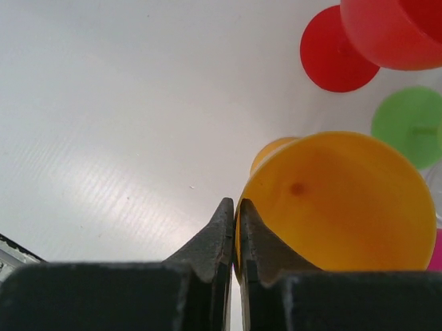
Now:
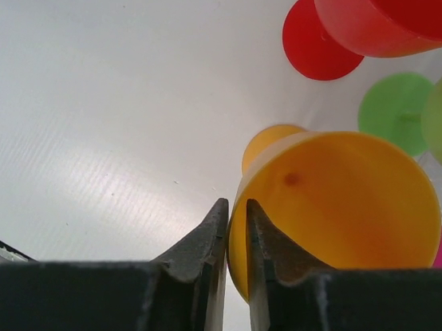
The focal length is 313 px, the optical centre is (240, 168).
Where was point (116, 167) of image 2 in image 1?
[133, 171]
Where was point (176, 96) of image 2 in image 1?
[195, 103]
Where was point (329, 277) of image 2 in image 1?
on the gripper
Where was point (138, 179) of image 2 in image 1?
[154, 183]
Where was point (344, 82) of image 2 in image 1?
[358, 94]
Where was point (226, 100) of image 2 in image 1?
[244, 109]
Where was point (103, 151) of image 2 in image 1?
[120, 155]
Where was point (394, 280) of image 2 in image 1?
on the gripper
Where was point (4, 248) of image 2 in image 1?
[17, 249]
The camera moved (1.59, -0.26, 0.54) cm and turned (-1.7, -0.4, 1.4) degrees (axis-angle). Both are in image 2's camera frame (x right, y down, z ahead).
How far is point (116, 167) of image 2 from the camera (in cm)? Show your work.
In image 1: (133, 171)
Lens distortion: small
Corrected for the turn = (133, 171) rotated by (1.7, 0.4, -1.4) degrees = (135, 164)
Disparity in x = 135 − 116 = 19 px
Pixels from centre = 135 − 240 = -105 px
Depth = (focal length × move right − pixels from centre × move ahead) / disparity = (313 × 1.59 − (-105) × 0.54) / 19 = (497.67 − (-56.7)) / 19 = 554.37 / 19 = 29.2 cm
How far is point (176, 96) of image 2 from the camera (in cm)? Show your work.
In image 1: (195, 103)
Lens distortion: small
Corrected for the turn = (195, 103) rotated by (1.7, 0.4, -1.4) degrees = (195, 94)
Disparity in x = 195 − 176 = 19 px
Pixels from centre = 195 − 240 = -45 px
Depth = (focal length × move right − pixels from centre × move ahead) / disparity = (313 × 1.59 − (-45) × 0.54) / 19 = (497.67 − (-24.3)) / 19 = 521.97 / 19 = 27.5 cm
